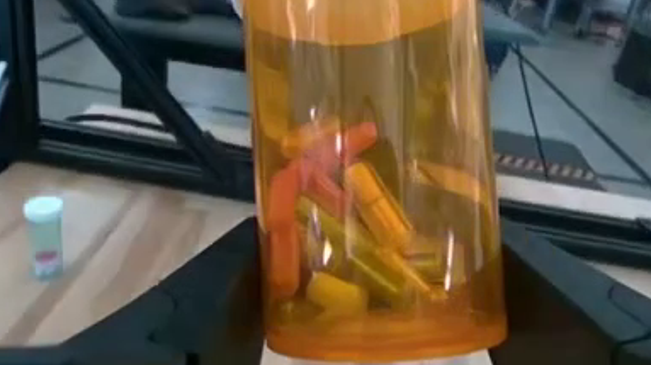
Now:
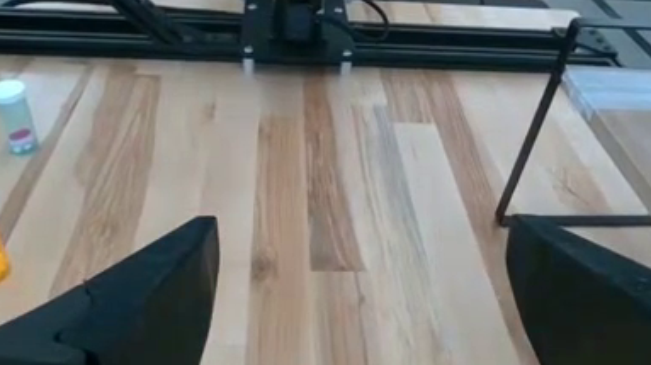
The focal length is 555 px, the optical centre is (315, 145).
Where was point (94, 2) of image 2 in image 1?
[155, 128]
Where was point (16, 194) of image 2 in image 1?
[21, 325]
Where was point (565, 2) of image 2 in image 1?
[624, 188]
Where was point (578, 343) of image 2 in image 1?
on the gripper
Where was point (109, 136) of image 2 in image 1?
[139, 272]
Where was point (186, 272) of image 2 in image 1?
on the gripper
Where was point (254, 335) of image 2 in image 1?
out of view
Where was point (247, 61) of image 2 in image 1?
hidden
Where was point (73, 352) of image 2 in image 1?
on the gripper
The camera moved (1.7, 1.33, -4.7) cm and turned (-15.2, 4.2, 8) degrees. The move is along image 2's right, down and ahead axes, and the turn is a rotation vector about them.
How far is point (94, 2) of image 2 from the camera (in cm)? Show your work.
Same point in image 1: (155, 128)
Lens distortion: small
With the camera's turn undone = (155, 128) rotated by (15.2, -4.2, -8) degrees = (91, 1)
Shift in x = 91 - 94 = -3 px, too small to triangulate
Estimated depth ~ 68.4 cm
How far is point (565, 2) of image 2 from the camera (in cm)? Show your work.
Same point in image 1: (624, 188)
Lens distortion: small
With the camera's turn undone = (624, 188) rotated by (15.2, -4.2, -8) degrees = (572, 0)
Shift in x = 572 - 565 = 7 px, too small to triangulate
Estimated depth ~ 285.2 cm
